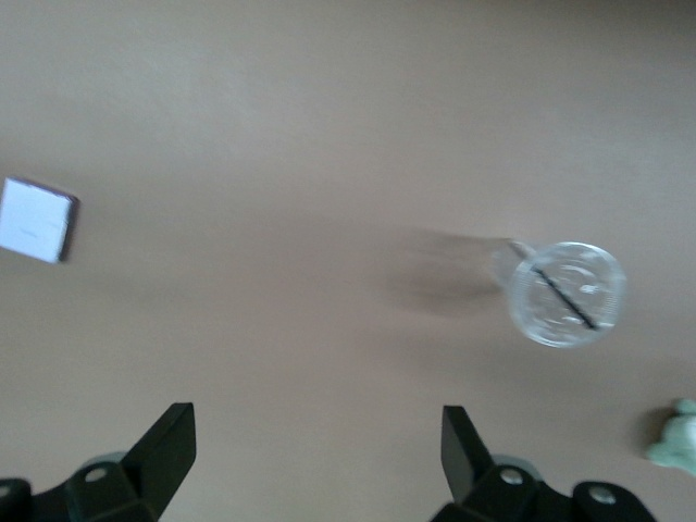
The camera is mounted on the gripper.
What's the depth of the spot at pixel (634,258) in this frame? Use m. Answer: ~0.509m.
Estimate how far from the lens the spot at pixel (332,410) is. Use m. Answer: ~0.562m.
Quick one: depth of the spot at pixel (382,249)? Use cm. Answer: ~51.6cm.
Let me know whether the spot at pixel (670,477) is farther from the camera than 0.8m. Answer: No.
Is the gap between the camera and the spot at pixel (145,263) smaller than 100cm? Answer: Yes.
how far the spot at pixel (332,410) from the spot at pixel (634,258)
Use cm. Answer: ~42.6cm.
